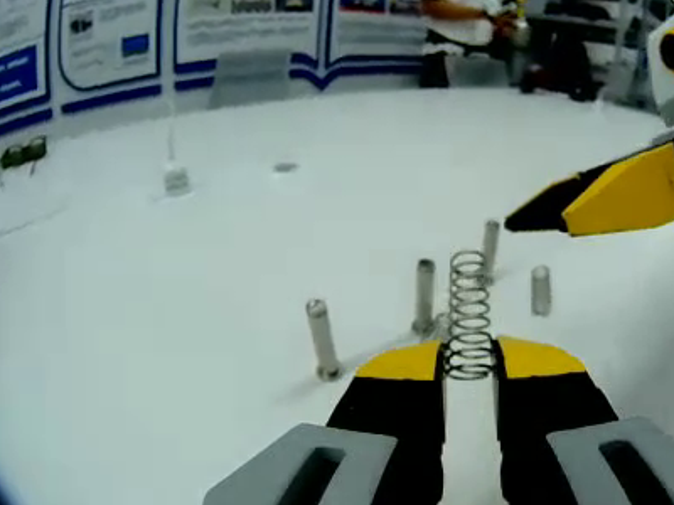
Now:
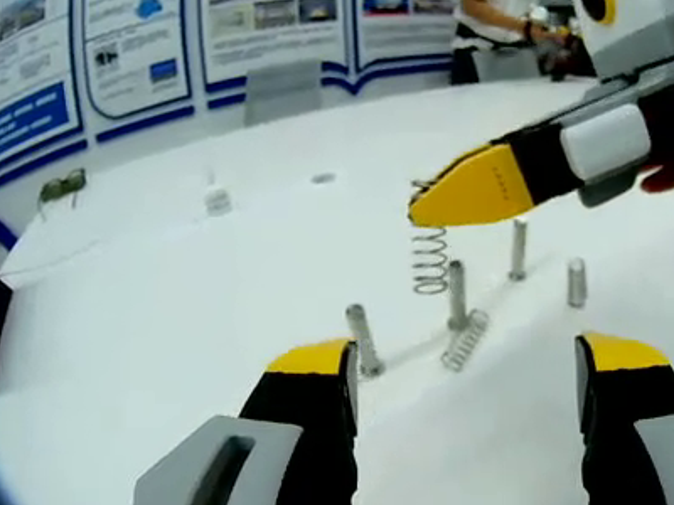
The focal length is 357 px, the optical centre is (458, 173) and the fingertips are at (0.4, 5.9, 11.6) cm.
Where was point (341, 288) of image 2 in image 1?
[300, 280]
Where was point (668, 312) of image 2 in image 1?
[634, 324]
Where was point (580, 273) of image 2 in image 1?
[544, 281]
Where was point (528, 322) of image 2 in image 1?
[493, 328]
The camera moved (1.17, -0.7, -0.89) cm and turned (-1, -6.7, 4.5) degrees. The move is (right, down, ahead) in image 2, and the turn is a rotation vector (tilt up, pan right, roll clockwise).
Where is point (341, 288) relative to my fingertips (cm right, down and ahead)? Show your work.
In image 1: (300, 280)
Lens distortion: too large to triangulate
Estimated depth ≈ 29.6 cm
Right of the camera ≈ -10.5 cm
Down from the camera ≈ 10.3 cm
From the fingertips = (right, down, depth) - fingertips = (-10.5, 10.3, 29.6) - (0.4, 5.9, 11.6) = (-10.9, 4.4, 18.0) cm
Would the fingertips close on that exact spot? no
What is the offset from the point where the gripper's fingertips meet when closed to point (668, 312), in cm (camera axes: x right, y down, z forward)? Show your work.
In image 1: (634, 324)
Lens distortion: too large to triangulate
Estimated depth ≈ 24.5 cm
Right of the camera ≈ 17.5 cm
Down from the camera ≈ 11.6 cm
From the fingertips = (right, down, depth) - fingertips = (17.5, 11.6, 24.5) - (0.4, 5.9, 11.6) = (17.1, 5.7, 12.9) cm
Would the fingertips close on that exact spot? no
